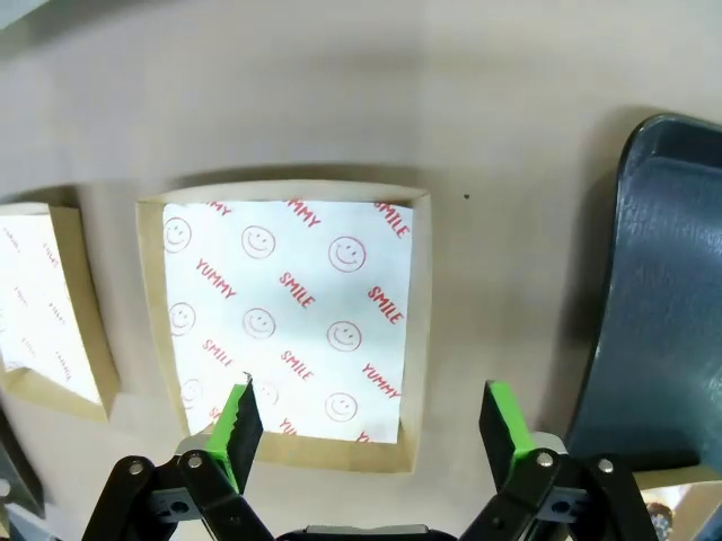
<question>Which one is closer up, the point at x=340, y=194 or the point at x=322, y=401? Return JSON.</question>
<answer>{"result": "point at x=340, y=194"}</answer>
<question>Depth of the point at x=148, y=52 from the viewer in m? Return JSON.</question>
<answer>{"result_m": 0.172}</answer>
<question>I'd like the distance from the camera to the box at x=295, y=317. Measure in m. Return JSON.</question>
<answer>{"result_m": 0.209}</answer>
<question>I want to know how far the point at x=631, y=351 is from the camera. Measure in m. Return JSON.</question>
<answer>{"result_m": 0.187}</answer>
